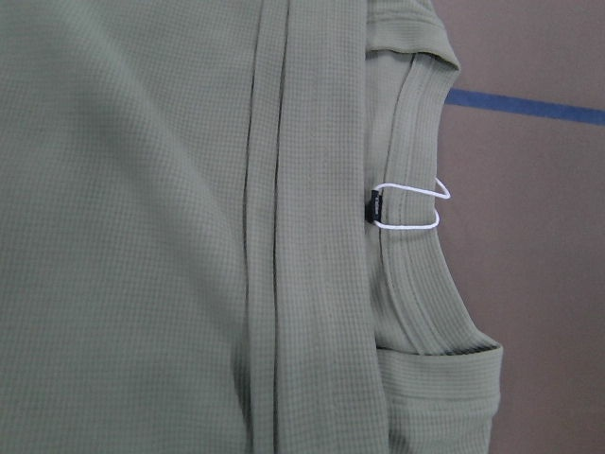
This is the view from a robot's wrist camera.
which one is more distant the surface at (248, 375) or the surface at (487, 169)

the surface at (487, 169)

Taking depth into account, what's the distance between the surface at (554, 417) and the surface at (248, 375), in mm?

roughly 145mm

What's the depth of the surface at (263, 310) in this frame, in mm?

roughly 180mm

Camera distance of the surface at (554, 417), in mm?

roughly 202mm

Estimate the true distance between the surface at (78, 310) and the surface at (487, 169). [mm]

roughly 202mm

